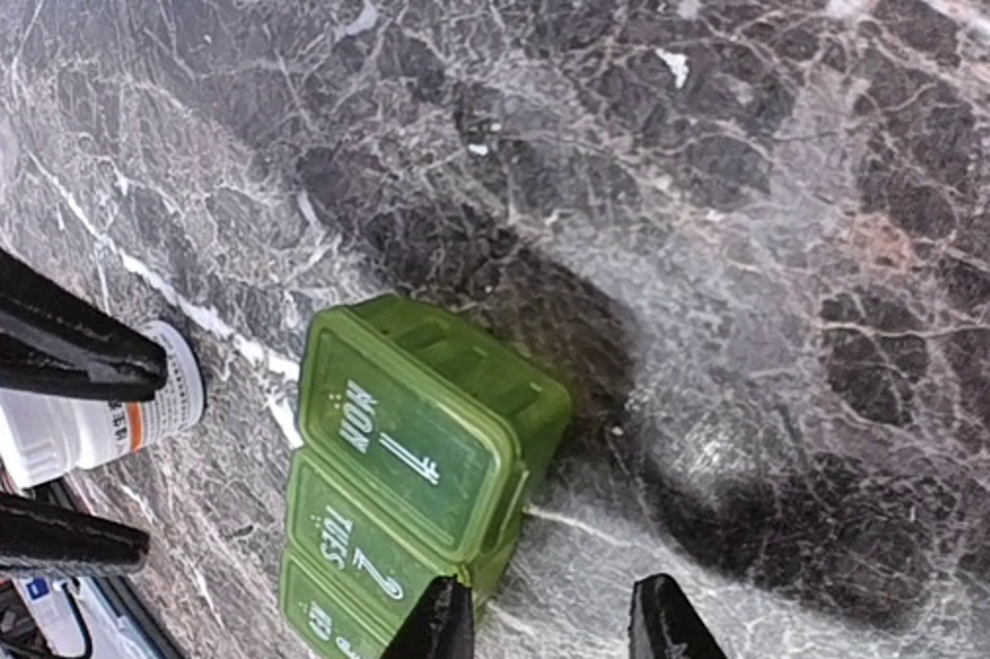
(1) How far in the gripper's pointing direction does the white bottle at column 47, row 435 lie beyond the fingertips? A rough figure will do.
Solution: 3cm
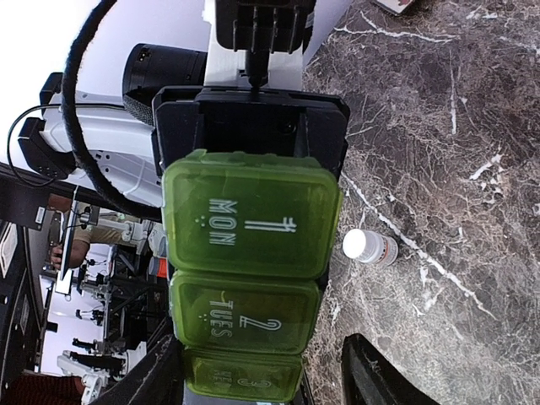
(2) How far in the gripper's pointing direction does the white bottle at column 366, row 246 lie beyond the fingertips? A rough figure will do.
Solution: 15cm
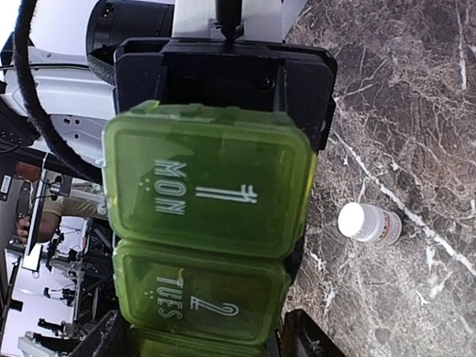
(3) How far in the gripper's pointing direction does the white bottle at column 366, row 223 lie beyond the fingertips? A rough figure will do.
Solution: 13cm
